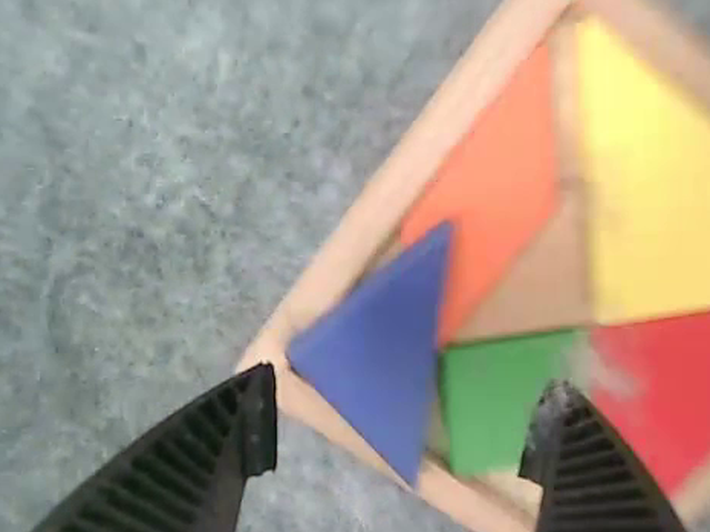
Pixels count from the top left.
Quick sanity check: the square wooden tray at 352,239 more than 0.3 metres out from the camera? No
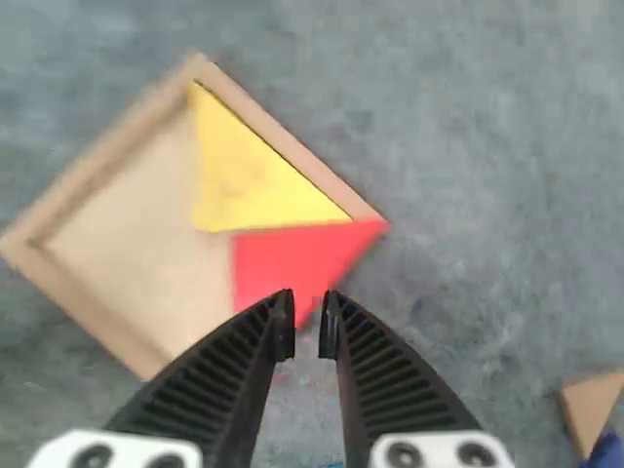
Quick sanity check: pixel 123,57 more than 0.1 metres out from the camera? Yes
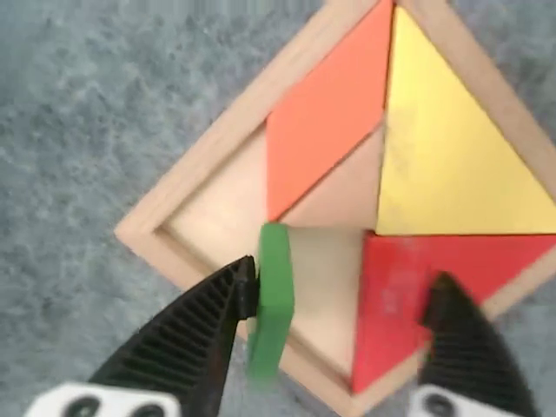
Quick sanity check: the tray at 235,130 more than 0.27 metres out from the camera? No
